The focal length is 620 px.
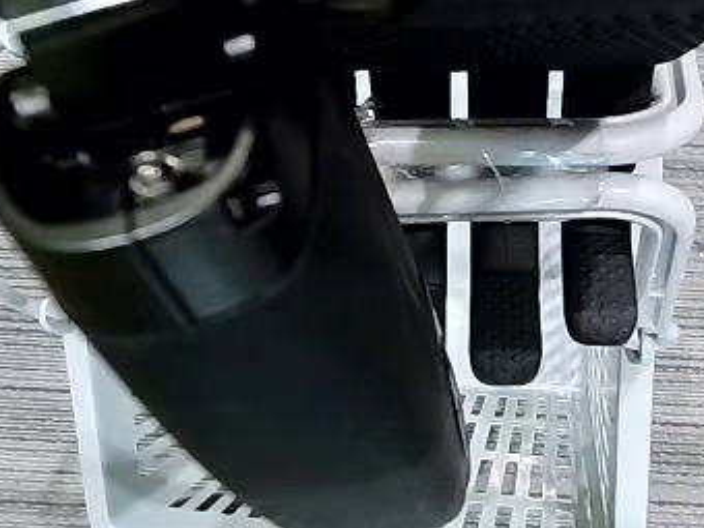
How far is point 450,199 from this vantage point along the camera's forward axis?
11.6 centimetres

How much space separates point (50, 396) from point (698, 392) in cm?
56.4

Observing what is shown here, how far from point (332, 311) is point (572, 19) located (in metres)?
0.037

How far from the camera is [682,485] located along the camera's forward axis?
50.2 cm

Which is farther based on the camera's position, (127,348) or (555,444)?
(555,444)

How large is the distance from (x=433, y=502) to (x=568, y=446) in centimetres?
27.9

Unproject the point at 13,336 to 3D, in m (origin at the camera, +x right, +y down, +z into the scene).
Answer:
(-0.287, 0.063, 0.608)

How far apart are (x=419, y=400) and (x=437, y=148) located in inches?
2.08

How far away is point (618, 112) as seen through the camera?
0.340 ft

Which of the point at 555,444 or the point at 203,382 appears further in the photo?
the point at 555,444

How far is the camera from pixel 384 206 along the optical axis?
6.9 centimetres

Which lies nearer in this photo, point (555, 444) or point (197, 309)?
point (197, 309)

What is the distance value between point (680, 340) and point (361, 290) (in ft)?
1.808

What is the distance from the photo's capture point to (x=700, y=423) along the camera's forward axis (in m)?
0.510

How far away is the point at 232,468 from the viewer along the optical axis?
0.226 ft

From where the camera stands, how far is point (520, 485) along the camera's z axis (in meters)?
0.325

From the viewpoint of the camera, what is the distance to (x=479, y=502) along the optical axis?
32.0 cm

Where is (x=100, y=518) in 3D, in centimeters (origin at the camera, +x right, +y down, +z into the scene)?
(-11.2, 11.6, 31.1)

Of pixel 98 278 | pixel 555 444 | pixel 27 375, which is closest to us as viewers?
pixel 98 278

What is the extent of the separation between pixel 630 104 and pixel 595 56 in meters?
0.040

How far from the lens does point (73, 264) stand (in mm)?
50

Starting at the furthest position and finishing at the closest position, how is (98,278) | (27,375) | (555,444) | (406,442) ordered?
(27,375) → (555,444) → (406,442) → (98,278)

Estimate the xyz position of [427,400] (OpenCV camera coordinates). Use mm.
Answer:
(10, 18, 82)
